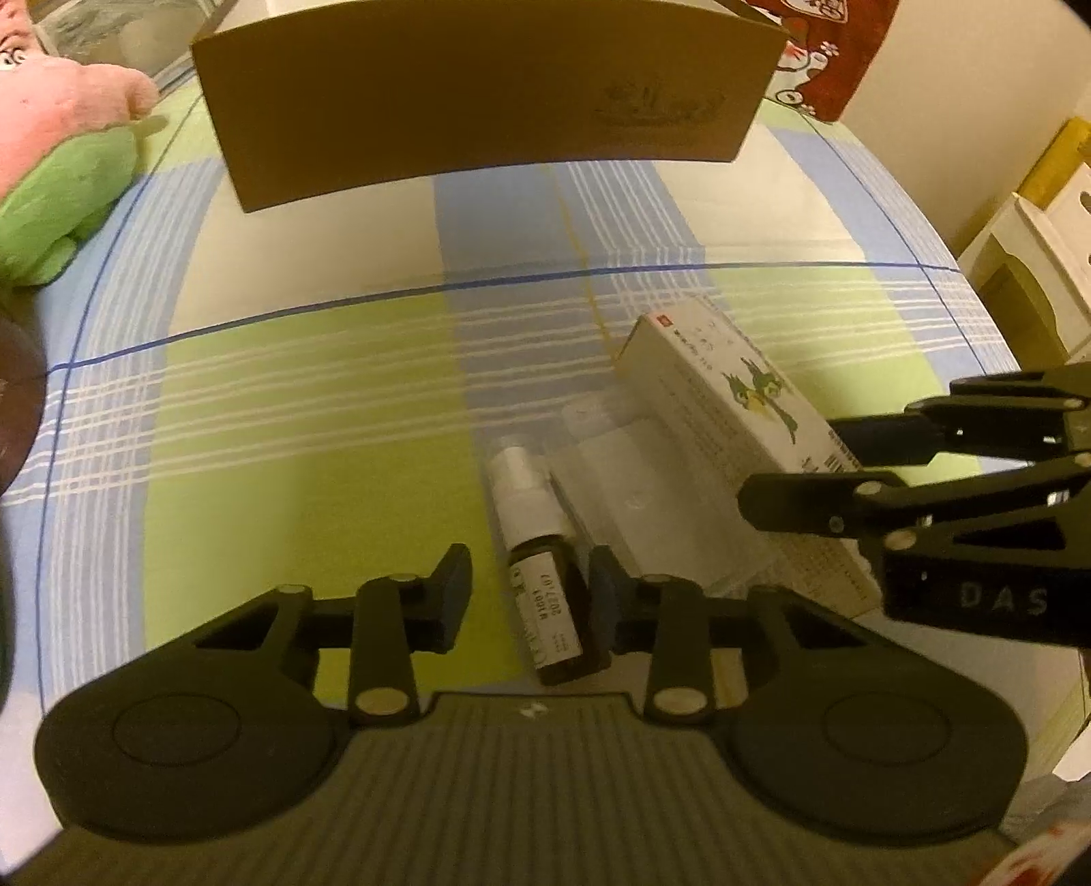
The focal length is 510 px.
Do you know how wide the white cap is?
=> The real-world width of the white cap is close to 0.8in.
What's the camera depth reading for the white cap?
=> The white cap has a depth from the camera of 6.9in.
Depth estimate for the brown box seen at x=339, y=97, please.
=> The z-distance from the camera to the brown box seen at x=339, y=97 is 8.1in.
